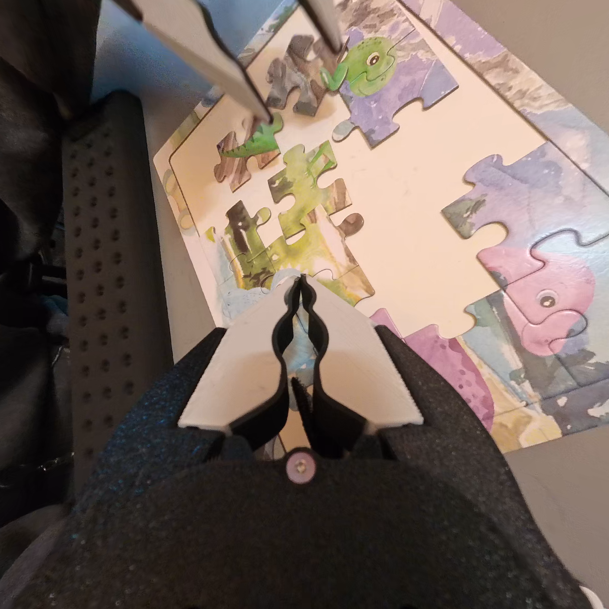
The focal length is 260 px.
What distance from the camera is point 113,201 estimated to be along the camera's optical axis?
0.226 m

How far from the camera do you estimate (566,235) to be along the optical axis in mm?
105

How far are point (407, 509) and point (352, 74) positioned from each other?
0.677ft

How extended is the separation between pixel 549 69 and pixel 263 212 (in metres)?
0.155

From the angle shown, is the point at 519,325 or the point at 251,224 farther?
the point at 251,224

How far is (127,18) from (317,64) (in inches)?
11.10

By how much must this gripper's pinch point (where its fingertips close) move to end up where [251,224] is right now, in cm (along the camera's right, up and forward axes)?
(-3.6, 4.1, 2.8)

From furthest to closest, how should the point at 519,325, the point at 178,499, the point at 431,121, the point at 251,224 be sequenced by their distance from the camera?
the point at 251,224
the point at 431,121
the point at 519,325
the point at 178,499

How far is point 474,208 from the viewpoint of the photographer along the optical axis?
0.120 meters

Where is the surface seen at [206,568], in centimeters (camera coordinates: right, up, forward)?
(-1.5, -4.1, 4.0)

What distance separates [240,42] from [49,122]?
0.716 feet

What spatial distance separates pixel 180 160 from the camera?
22.1 centimetres

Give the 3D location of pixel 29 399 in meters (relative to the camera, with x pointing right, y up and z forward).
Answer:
(-0.347, -0.120, 0.323)

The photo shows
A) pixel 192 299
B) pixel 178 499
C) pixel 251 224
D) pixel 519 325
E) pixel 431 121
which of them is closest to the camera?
pixel 178 499

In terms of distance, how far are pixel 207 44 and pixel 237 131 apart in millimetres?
78

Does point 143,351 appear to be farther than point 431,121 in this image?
Yes

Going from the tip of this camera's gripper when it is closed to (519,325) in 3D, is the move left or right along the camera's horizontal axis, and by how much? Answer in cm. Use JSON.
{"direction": "right", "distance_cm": 9.2}

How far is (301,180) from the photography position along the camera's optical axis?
0.164 meters

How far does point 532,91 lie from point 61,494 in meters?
0.560

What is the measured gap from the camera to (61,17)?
0.195 m

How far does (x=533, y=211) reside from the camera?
0.110 metres

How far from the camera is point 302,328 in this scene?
15.5 centimetres

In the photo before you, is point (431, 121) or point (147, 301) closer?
point (431, 121)

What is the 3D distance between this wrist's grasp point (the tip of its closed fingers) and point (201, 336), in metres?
0.095

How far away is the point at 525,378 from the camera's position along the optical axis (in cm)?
10.6

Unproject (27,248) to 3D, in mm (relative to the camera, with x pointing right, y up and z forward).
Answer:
(-360, 73, 332)

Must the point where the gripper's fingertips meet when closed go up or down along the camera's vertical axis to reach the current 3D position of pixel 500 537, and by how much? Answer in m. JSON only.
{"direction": "down", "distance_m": 0.054}
